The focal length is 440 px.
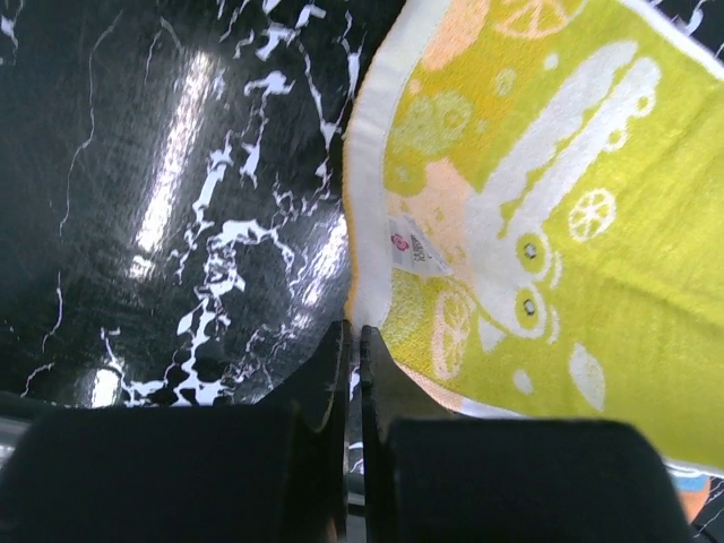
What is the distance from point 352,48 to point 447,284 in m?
0.125

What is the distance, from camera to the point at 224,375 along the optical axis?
0.280 m

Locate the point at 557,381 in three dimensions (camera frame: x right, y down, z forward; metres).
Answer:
(0.112, 0.061, 0.254)

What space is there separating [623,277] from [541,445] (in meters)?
0.272

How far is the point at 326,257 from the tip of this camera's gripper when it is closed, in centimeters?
11.3

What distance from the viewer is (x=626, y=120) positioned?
23.9cm

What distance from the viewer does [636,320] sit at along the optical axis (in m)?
0.268

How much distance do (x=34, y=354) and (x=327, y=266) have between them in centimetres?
17.9

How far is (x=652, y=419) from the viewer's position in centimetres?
27.8

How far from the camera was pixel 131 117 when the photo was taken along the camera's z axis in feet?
0.690

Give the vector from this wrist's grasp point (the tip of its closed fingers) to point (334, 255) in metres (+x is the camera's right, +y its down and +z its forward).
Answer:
(-0.015, -0.031, 0.107)

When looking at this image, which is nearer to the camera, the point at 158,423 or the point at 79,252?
the point at 158,423

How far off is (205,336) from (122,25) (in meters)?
0.166

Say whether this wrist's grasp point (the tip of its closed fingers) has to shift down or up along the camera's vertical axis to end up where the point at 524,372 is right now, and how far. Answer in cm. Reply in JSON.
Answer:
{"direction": "down", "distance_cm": 3.5}

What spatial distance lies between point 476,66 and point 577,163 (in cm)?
8.0

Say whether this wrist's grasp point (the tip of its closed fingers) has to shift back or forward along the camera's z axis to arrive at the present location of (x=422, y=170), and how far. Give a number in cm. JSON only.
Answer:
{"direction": "forward", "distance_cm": 7.8}

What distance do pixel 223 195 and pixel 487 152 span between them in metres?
0.141

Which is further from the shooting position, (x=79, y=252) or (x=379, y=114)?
(x=79, y=252)

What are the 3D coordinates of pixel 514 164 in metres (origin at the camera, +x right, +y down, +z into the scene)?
(0.081, -0.060, 0.237)

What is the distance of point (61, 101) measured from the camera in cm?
20.3

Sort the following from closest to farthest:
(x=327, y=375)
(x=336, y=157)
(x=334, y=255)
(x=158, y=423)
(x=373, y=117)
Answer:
(x=158, y=423) < (x=327, y=375) < (x=373, y=117) < (x=336, y=157) < (x=334, y=255)

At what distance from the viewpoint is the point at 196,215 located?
0.235m

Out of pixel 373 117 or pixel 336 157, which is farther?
pixel 336 157

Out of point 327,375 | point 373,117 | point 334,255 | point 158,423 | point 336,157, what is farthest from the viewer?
point 334,255

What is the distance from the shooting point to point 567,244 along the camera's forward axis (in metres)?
0.255

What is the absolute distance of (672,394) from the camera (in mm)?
279

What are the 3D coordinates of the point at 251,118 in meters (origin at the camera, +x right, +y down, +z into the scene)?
(-0.056, -0.078, 0.218)
